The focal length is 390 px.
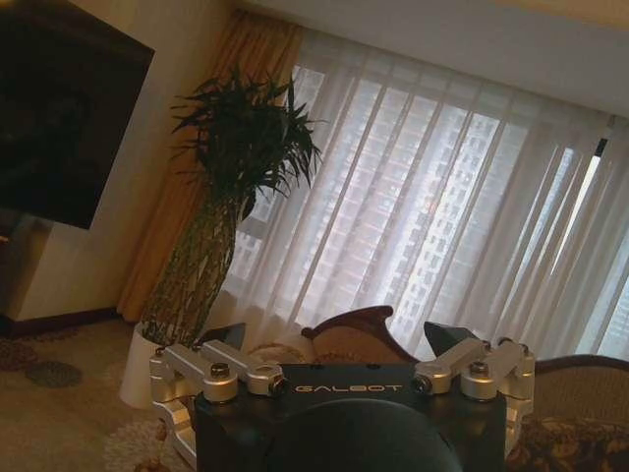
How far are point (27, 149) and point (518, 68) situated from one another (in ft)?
7.72

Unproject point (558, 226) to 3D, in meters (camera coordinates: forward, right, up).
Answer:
(2.292, 1.447, 0.085)

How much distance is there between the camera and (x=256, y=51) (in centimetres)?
255.5

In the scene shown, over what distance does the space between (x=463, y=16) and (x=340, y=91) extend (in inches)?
39.50

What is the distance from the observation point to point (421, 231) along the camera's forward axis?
2.44 m

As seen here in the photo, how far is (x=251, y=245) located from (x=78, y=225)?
3.533 feet

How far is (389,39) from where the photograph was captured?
2188 mm

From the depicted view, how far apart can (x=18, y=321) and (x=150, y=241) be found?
85.6 centimetres

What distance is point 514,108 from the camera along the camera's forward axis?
2364mm

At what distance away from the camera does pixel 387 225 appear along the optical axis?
2481 millimetres

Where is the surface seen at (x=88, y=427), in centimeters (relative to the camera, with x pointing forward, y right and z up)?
(162.2, -95.8, -78.8)

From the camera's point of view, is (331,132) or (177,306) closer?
(177,306)

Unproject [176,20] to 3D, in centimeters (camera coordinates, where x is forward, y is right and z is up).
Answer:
(219.7, -79.7, 126.1)

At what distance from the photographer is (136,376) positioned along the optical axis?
184.7 cm

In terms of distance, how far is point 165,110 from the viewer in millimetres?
2417

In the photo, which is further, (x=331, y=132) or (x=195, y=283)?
(x=331, y=132)

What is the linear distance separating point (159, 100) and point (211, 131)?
75.7cm

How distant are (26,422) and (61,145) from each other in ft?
3.83

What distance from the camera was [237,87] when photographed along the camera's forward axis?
183.6cm

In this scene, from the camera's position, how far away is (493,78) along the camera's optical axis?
2.17 m

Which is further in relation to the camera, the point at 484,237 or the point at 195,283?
the point at 484,237
